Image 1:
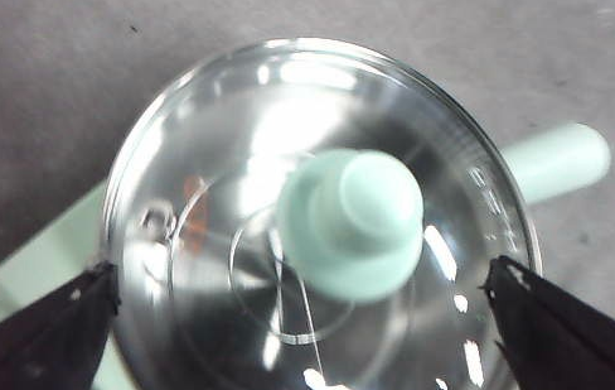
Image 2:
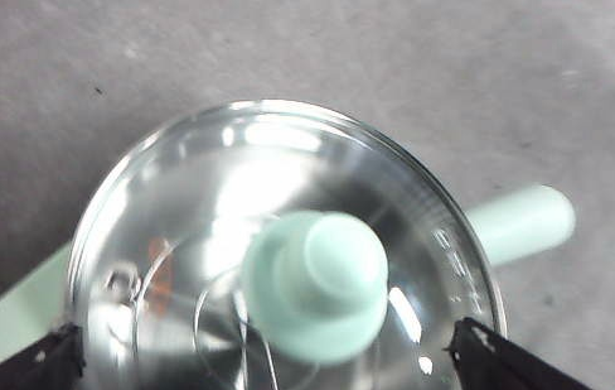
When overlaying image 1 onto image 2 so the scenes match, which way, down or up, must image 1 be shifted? Down
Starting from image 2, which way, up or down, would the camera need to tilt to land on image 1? Down
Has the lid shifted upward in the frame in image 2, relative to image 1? No
